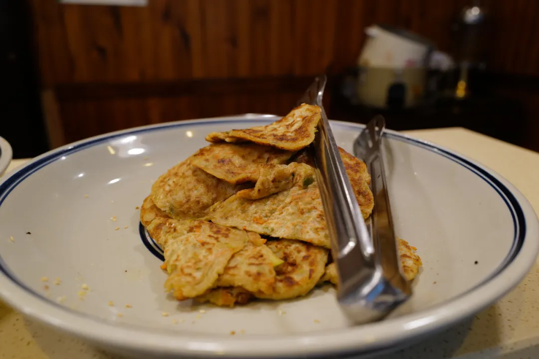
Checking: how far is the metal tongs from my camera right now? 30 centimetres
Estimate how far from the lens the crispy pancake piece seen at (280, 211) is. 35 centimetres
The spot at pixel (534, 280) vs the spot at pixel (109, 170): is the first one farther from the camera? nope
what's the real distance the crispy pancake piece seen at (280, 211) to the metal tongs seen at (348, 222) 6 centimetres
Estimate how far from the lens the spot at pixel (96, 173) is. 41 centimetres
